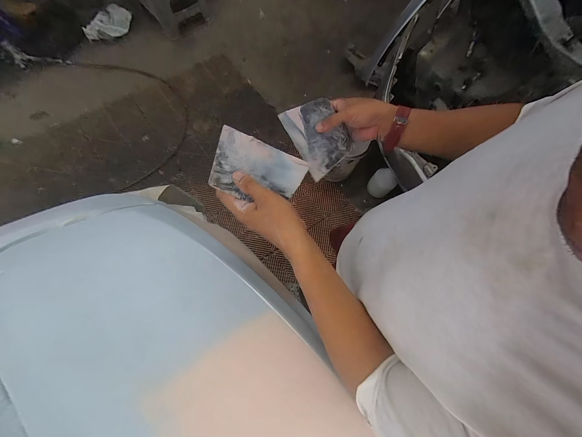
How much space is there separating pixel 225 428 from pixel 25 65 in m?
2.602

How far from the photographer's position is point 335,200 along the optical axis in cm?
163.6

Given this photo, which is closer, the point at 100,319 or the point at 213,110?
the point at 100,319

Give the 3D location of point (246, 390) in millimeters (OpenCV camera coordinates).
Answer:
(-68, 262, 373)

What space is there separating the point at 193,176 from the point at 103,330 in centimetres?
139.6

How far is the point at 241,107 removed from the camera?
169.8cm

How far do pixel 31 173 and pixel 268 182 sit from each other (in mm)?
2038

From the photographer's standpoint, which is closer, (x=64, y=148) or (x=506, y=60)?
(x=506, y=60)

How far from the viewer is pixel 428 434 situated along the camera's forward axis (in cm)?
20.1

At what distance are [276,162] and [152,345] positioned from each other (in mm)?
381

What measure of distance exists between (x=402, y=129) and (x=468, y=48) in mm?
806

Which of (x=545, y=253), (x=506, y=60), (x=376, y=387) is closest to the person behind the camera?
(x=545, y=253)

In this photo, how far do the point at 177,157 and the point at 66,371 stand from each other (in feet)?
4.780

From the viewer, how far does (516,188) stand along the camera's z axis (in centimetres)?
19.7

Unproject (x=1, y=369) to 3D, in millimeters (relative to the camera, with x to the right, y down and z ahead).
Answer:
(-411, 214, 346)

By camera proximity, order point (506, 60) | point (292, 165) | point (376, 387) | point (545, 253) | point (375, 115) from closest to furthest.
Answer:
point (545, 253), point (376, 387), point (292, 165), point (375, 115), point (506, 60)

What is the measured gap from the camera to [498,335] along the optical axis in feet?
0.533

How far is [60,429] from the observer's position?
13.15 inches

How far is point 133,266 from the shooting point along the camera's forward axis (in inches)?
17.95

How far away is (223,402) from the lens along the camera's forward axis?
1.178ft

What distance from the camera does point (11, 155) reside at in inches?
62.53

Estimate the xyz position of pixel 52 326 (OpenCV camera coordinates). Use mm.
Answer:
(-382, 173, 391)

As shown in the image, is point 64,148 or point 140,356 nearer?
point 140,356
